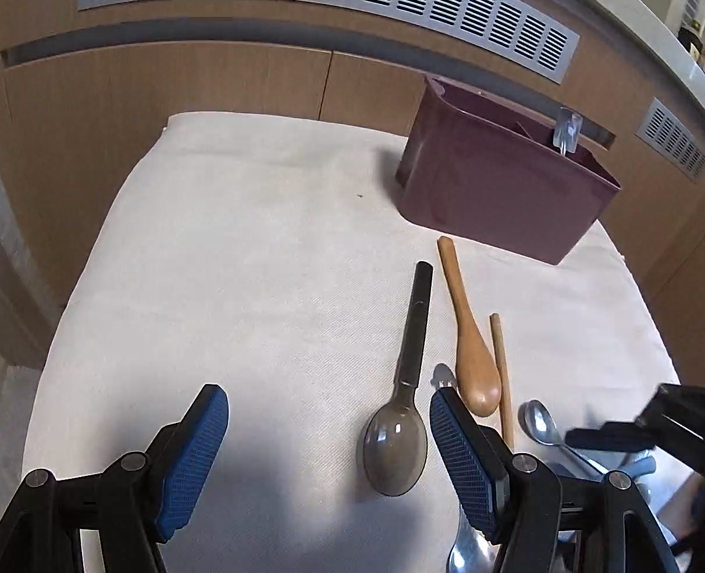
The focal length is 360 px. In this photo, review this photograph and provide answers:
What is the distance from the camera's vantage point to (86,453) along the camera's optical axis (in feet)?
0.395

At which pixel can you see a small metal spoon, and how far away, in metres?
(544,424), 0.186 metres

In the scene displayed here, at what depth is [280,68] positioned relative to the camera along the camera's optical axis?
1.097 feet

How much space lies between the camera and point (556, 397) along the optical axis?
0.209 m

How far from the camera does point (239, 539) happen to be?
119 millimetres

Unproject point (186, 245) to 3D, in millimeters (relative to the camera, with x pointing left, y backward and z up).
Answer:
(109, -217, 27)

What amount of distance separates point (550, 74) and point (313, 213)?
1.199 ft

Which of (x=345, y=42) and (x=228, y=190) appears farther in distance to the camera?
(x=345, y=42)

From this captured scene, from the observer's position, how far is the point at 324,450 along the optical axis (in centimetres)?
15.7

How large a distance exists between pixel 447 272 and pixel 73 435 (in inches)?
10.18

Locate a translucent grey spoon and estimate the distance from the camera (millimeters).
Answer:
(399, 442), 157 millimeters

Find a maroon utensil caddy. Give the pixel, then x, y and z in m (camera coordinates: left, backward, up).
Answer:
(495,192), at (-0.112, -0.257, 0.073)

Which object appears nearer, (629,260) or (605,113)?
(605,113)

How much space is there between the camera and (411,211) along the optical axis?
0.282 m

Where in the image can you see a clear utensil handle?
(566, 131)

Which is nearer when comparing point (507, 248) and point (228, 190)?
point (228, 190)

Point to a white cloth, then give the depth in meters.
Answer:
(239,262), 0.218 meters

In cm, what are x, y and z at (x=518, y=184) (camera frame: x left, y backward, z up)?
(-13.0, -24.9, 7.9)

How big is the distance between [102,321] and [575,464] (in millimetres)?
303

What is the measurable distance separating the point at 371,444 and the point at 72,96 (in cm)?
48.9

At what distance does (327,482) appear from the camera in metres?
0.147

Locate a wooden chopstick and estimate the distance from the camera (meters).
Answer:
(502, 372), 0.211 meters

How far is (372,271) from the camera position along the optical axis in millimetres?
241
